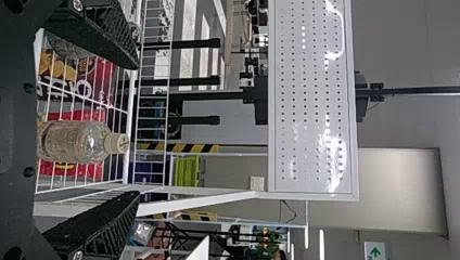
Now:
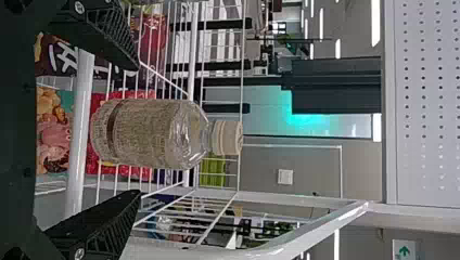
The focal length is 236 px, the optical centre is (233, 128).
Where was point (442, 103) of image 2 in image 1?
[305, 118]
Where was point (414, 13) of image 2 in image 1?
[289, 53]
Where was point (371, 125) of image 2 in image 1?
hidden
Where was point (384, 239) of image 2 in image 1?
[360, 242]
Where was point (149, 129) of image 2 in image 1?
[65, 139]
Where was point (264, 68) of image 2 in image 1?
[249, 80]
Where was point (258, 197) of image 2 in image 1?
[178, 190]
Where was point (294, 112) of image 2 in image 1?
[257, 123]
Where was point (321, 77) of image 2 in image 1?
hidden
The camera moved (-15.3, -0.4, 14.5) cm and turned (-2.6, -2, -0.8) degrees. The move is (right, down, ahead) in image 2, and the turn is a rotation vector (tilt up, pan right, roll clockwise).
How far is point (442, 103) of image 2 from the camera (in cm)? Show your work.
Match in image 1: (305, 118)
Lens distortion: small
With the camera's turn undone = (305, 118) rotated by (2.6, 2, 0.8) degrees = (315, 108)
Parallax in x = 315 - 442 = -127 px
Pixels from centre = 315 - 233 = 82 px
Depth = (focal length * move right - pixels from centre * move ahead) / parallax = (236 * (-15.3) - 82 * 14.5) / (-127) = (-3610.8 - 1189) / (-127) = -4799.8 / (-127) = 37.8 cm
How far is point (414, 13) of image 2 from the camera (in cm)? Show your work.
Match in image 1: (289, 53)
Lens distortion: small
With the camera's turn undone = (289, 53) rotated by (2.6, 2, 0.8) degrees = (300, 41)
Parallax in x = 300 - 414 = -114 px
Pixels from centre = 300 - 233 = 67 px
Depth = (focal length * move right - pixels from centre * move ahead) / parallax = (236 * (-15.3) - 67 * 14.5) / (-114) = (-3610.8 - 971.5) / (-114) = -4582.3 / (-114) = 40.2 cm
